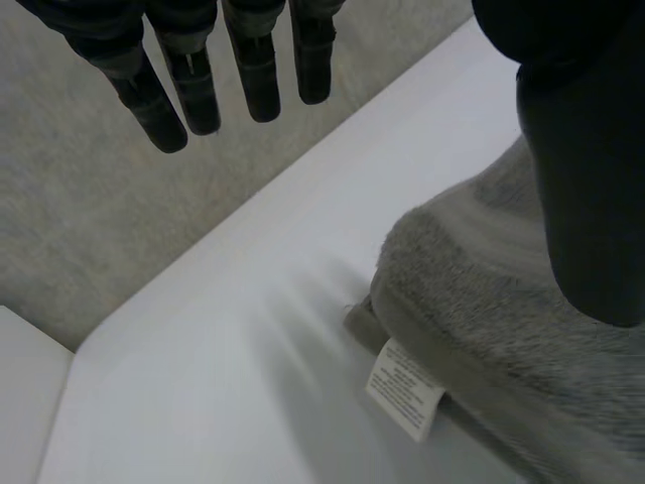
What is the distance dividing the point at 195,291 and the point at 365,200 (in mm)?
225

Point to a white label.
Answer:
(405, 389)

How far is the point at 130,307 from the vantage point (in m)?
0.544

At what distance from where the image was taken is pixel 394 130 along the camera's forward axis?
18.89 inches

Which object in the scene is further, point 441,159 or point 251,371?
point 441,159

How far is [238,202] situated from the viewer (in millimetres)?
595

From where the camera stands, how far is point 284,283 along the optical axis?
360 mm

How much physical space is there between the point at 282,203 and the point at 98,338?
30.7 centimetres

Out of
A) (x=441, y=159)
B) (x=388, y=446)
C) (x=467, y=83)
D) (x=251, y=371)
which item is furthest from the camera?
(x=467, y=83)

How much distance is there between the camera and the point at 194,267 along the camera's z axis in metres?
0.518

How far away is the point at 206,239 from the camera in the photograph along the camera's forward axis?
57.5 centimetres

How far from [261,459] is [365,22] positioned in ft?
1.962

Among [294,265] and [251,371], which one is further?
[294,265]

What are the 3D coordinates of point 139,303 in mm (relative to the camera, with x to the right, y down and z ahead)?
(-251, 79, 537)

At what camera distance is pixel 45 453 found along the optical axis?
38.0 cm

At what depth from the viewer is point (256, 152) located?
0.586m

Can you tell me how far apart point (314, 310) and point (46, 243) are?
412mm

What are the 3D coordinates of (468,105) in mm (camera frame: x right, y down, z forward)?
(154, -149, 419)
